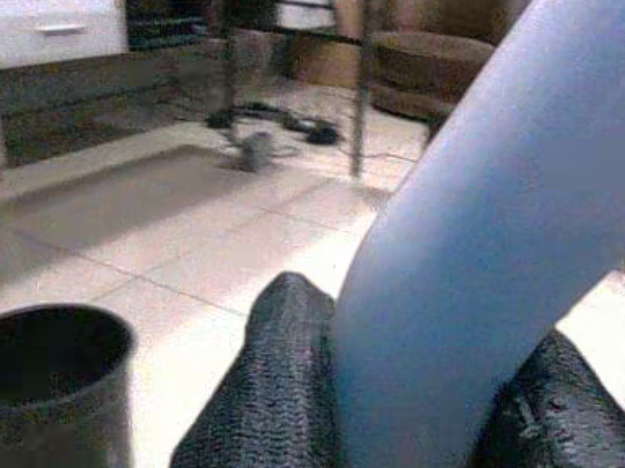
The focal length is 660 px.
Q1. Not the pixel distance, the real one: how far is the surface at (x=482, y=455) from the surface at (x=119, y=465)? Roughly is fine.
A1. Approx. 88 cm

Q2. how far is the surface at (x=485, y=111) from the surface at (x=318, y=368) in real life
Roughly is fine.
A2. Approx. 3 cm

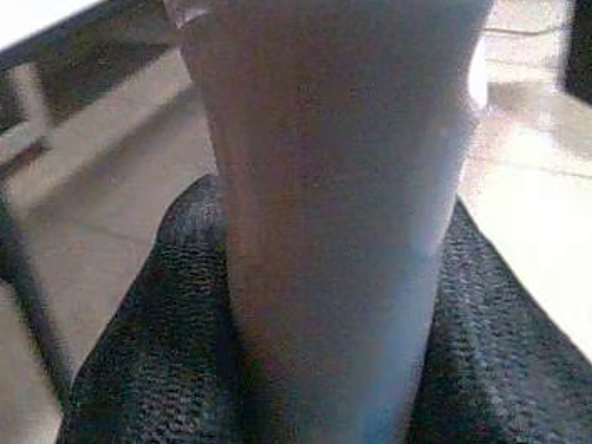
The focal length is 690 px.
Q3. Not the pixel distance, the real one: how far is the surface at (x=215, y=257) from the surface at (x=405, y=439)? Roughly is fine.
A3. Approx. 3 cm

Q4. how far is the surface at (x=351, y=407) from the surface at (x=168, y=351) in real life
Roughly is fine.
A4. Approx. 2 cm

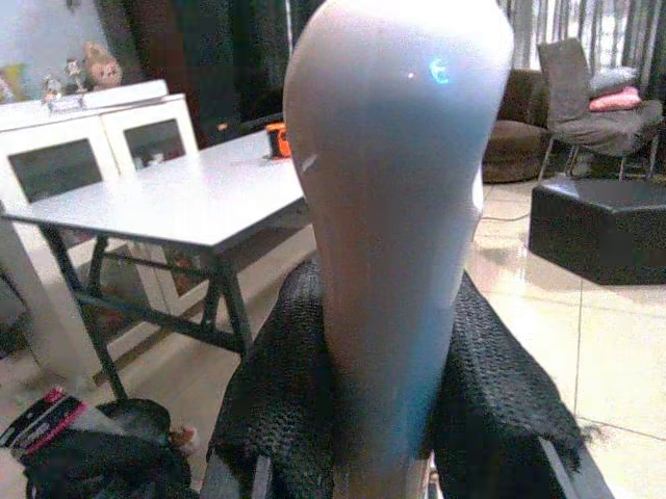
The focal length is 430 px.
Q5. Not the pixel distance, the real one: how far is the surface at (x=404, y=375) from the surface at (x=23, y=437)? Roughly is fine.
A5. Approx. 95 cm

Q6. how far is the surface at (x=368, y=450) from the surface at (x=451, y=385) in real life
Roughly is fine.
A6. Approx. 2 cm

